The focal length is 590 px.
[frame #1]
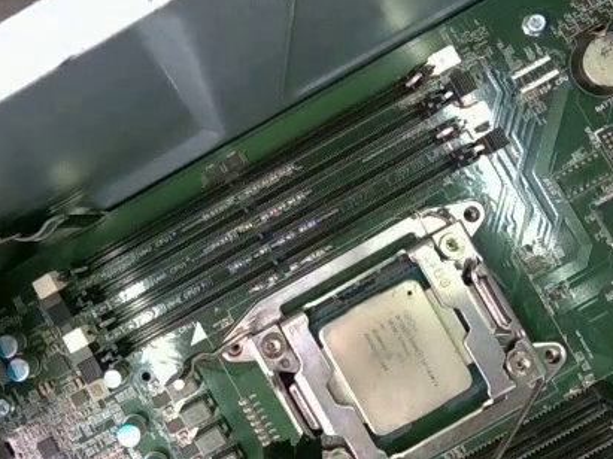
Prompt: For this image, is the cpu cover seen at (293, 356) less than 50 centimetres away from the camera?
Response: Yep.

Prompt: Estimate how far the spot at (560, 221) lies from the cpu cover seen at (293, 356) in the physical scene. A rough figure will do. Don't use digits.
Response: Ten centimetres.

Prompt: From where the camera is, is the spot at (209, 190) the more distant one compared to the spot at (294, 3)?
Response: Yep.

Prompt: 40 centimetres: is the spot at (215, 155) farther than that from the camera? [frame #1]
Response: Nope.

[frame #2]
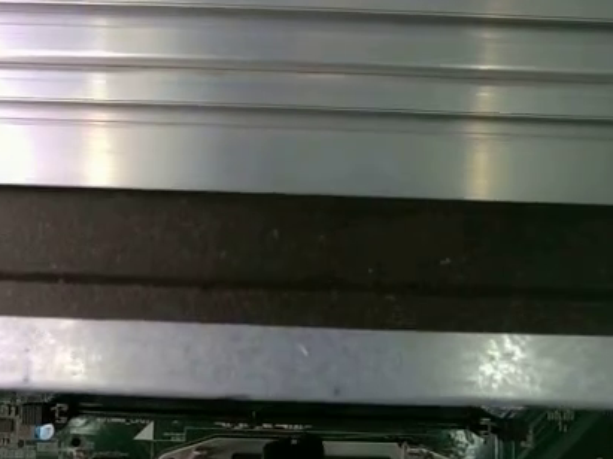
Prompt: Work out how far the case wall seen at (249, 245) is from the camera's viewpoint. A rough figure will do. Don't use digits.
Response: Five centimetres.

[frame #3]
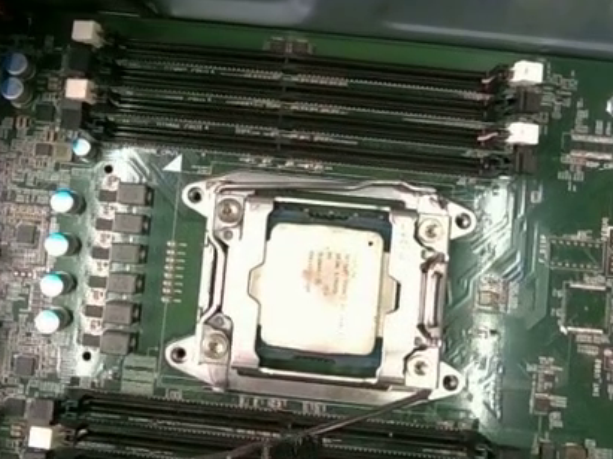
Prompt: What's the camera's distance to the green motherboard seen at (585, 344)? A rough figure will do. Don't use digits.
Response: Twenty-two centimetres.

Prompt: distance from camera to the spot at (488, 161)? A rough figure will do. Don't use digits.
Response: Twenty-one centimetres.

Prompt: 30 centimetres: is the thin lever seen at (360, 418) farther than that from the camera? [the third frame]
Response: Nope.

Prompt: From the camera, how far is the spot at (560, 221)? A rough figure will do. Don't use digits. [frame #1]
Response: Twenty-one centimetres.

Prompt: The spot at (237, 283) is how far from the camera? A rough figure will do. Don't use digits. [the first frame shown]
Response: Twenty centimetres.

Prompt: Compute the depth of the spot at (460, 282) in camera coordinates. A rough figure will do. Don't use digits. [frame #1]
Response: Twenty centimetres.

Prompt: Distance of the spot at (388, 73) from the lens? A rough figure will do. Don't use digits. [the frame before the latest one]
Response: Twenty-four centimetres.

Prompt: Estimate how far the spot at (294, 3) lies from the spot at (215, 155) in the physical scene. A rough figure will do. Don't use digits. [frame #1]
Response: Ten centimetres.

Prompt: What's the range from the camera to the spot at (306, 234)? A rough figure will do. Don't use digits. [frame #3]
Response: Twenty centimetres.

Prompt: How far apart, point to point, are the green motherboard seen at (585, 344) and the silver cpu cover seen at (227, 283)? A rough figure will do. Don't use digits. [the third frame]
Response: Thirteen centimetres.

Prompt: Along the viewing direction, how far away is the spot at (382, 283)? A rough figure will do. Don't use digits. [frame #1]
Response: Twenty centimetres.

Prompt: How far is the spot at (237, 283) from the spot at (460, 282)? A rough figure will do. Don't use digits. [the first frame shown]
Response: Seven centimetres.

